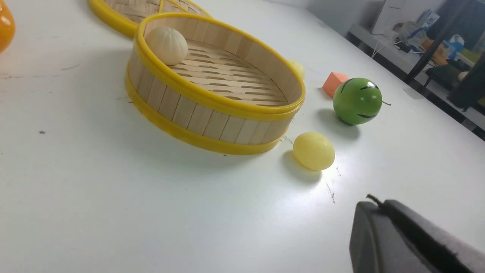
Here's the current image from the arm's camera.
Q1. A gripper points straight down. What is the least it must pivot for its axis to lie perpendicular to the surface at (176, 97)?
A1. Approx. 87°.

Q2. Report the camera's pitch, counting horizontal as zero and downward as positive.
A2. Approx. 33°.

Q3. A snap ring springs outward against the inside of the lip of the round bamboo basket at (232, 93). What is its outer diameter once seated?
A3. Approx. 20.2 centimetres.

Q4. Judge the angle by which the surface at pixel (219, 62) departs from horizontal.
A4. Approx. 2°.

